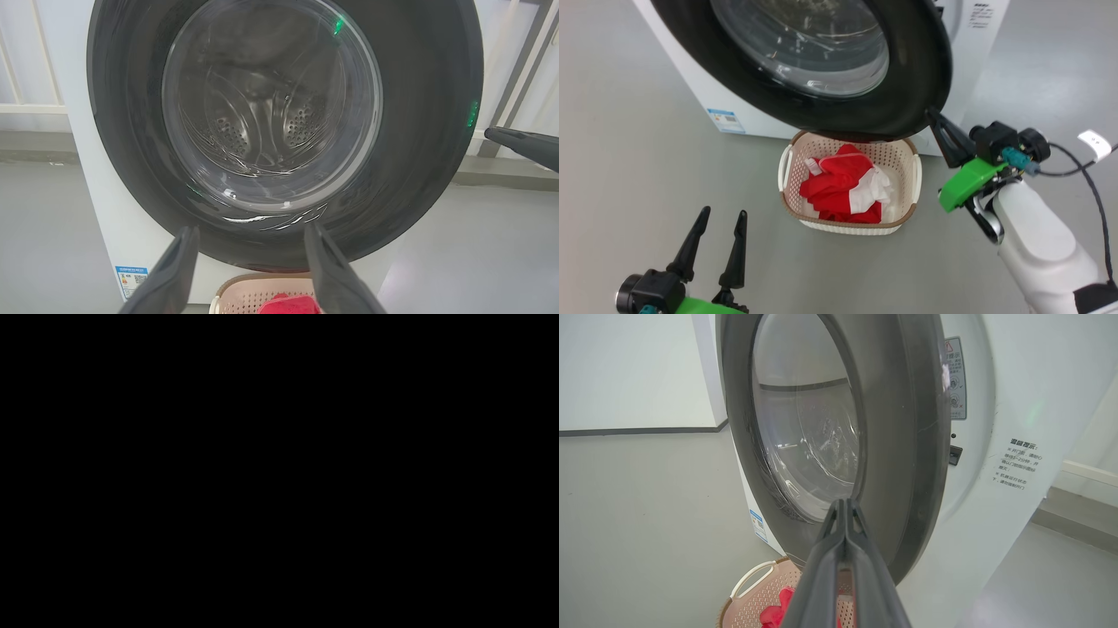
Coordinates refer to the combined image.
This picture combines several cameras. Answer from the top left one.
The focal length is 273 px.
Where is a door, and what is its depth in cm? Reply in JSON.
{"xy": [425, 105], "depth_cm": 33.2}
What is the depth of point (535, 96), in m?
1.24
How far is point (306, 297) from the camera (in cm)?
45.0
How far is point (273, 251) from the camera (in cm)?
45.5
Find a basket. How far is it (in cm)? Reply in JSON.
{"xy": [241, 295], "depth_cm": 54.2}
